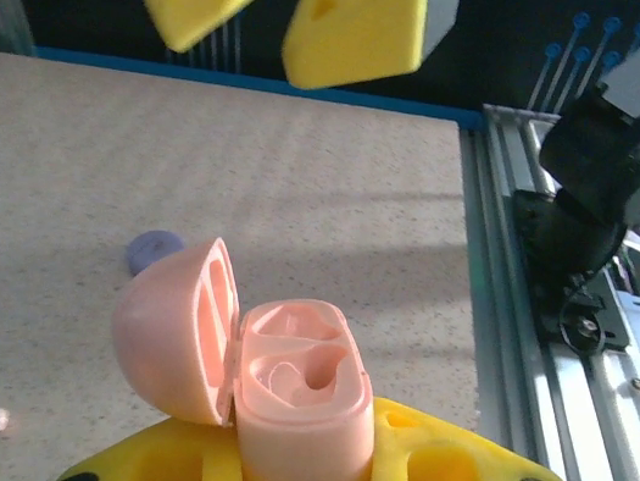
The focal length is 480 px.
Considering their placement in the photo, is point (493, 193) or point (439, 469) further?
point (493, 193)

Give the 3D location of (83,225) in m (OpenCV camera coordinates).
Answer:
(-0.221, -0.014, 0.433)

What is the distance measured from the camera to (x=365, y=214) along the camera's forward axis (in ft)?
1.574

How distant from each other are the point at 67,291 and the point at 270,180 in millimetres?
230

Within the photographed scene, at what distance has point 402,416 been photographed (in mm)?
75

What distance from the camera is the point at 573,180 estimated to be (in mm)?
366

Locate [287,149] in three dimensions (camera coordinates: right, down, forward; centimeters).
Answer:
(-3.9, -10.6, 55.8)

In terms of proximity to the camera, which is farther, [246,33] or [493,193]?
[246,33]

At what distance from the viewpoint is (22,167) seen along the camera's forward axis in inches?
19.29

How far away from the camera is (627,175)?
34.0 centimetres

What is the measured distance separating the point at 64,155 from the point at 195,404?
535mm

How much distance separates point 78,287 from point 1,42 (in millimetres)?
565

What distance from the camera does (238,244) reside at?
1.416ft

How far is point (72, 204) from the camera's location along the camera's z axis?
17.86 inches

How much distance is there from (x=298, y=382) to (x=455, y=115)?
67.4cm

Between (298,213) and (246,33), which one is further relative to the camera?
(246,33)

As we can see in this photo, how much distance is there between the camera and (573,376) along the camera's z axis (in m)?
0.357

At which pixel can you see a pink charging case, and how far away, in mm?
(302, 436), 59 mm
